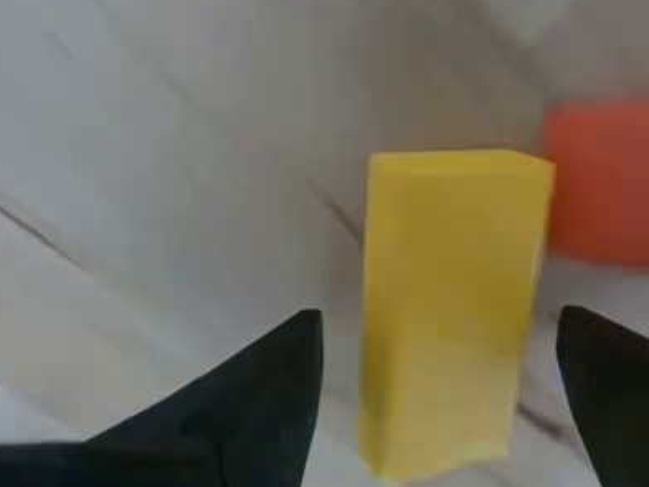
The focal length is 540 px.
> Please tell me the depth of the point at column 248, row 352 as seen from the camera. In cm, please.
8.6 cm.
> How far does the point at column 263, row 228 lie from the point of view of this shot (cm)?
The depth is 11.1 cm.
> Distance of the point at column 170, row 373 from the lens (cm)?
About 12.7 cm.
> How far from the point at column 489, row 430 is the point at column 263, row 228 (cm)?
Estimated: 5.8 cm.
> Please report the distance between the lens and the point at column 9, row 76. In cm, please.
Its depth is about 10.8 cm.
